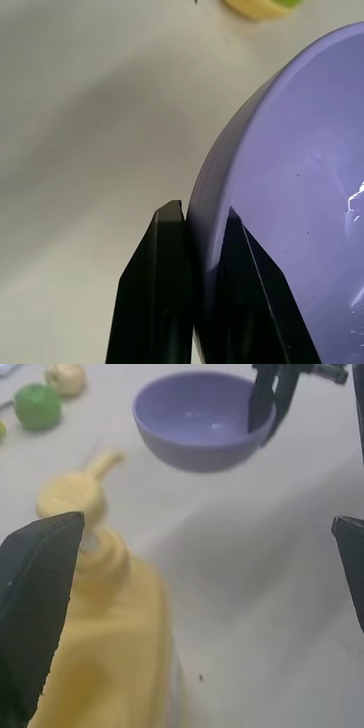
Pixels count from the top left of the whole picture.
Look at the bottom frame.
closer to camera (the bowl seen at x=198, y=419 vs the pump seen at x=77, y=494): pump
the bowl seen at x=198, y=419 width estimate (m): 0.12
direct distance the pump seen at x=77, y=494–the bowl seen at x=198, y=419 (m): 0.23
